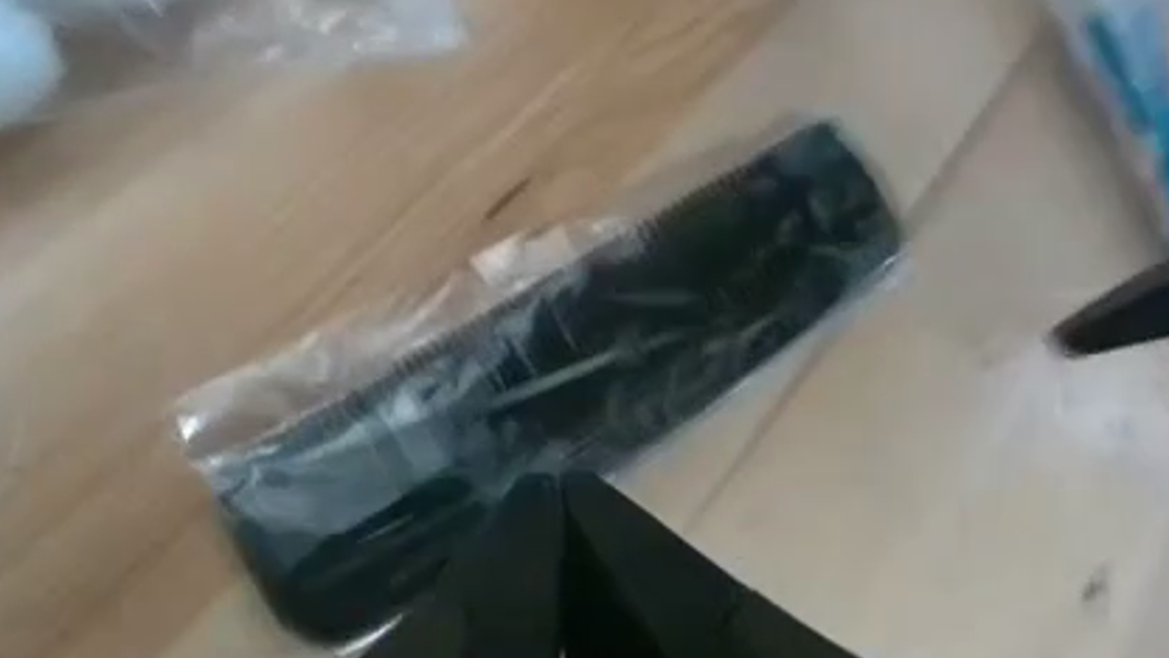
For my lab report, what is the width of the black comb near [597, 361] (millimetres)? Answer in a sentence.

It measures about 29 mm.

